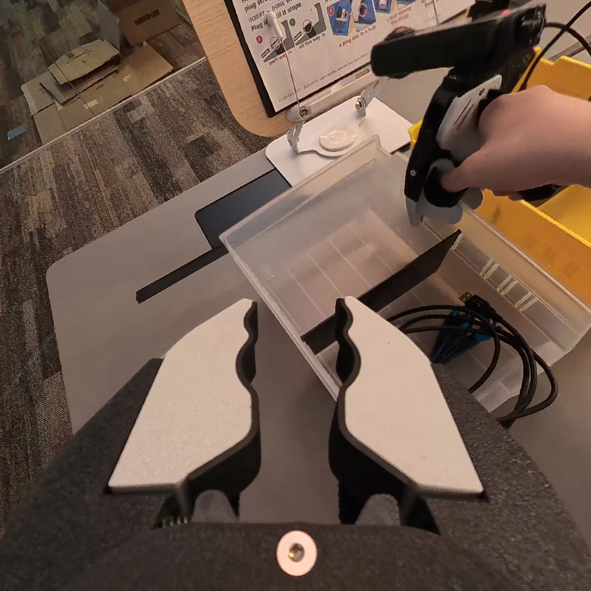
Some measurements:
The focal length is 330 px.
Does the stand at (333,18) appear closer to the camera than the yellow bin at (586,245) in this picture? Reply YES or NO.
NO
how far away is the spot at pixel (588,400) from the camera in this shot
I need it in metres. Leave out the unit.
0.313
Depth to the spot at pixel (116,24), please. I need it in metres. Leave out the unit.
2.741
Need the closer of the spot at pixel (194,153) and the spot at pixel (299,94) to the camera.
spot at pixel (299,94)
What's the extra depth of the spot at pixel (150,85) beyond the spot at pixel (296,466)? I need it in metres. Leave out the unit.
2.127
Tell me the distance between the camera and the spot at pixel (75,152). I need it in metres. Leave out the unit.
2.232
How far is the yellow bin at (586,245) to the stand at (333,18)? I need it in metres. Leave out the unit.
0.356
